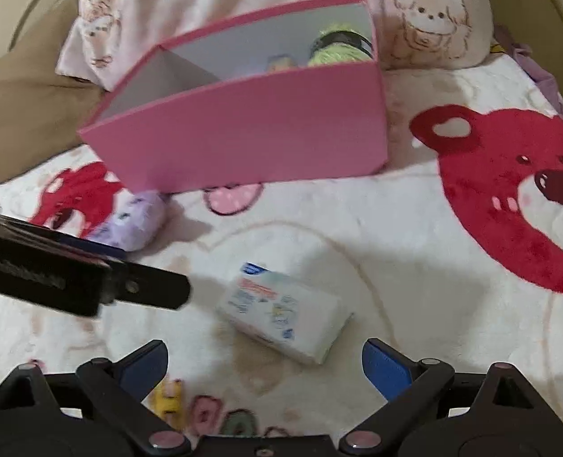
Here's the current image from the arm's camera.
Work out which of the surface at (175,199) and the surface at (379,68) is closer to the camera. Answer in a sentence.
Answer: The surface at (379,68) is nearer the lens.
What's the as-the-crow-flies distance from the surface at (489,204) to the surface at (153,11) (centimetres)? Tell me briefly.
Answer: Close to 49.2 centimetres.
For this image, is the surface at (489,204) less than 50 centimetres away from the camera? Yes or no?
Answer: Yes.
How far would I have to move to get from the surface at (208,382) to the surface at (379,68) in a straight line (centimetres)? Tell me briefly.
Answer: Around 24.6 centimetres.
